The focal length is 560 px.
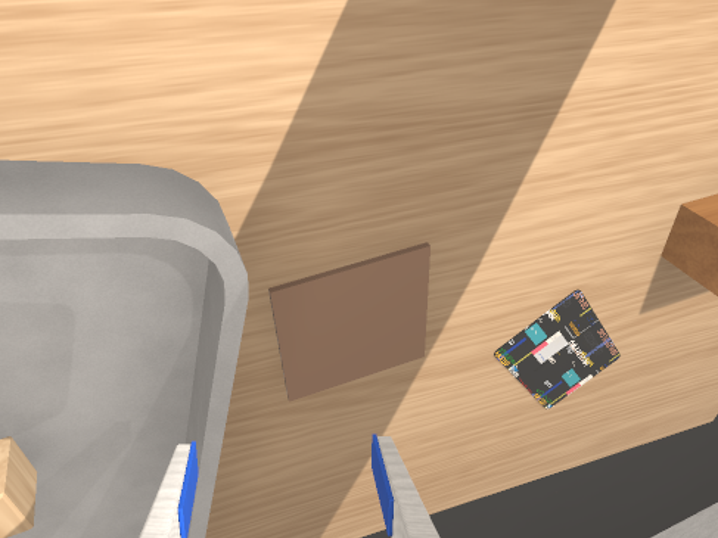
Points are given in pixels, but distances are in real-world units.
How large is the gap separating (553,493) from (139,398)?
1.146ft

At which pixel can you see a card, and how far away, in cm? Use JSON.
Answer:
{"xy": [559, 351], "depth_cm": 32.6}

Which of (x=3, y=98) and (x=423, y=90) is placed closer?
(x=3, y=98)

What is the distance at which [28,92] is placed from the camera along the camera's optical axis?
13.9 cm

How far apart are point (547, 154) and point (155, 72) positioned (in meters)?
0.15

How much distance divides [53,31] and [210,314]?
4.01 inches

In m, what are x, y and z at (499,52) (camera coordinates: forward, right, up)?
(0.192, 0.047, 0.074)

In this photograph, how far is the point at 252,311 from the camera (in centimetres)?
22.0

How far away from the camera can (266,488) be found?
11.82 inches

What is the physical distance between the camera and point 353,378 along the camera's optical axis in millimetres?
266

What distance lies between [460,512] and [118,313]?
311 millimetres

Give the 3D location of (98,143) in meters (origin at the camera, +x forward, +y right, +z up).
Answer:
(0.155, -0.077, 0.037)

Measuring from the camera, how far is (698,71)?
0.23 meters

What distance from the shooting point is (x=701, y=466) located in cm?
54.1

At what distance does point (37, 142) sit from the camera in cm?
14.7

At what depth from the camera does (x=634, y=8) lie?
0.20m

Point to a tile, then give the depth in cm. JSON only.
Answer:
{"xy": [351, 320], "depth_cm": 24.1}
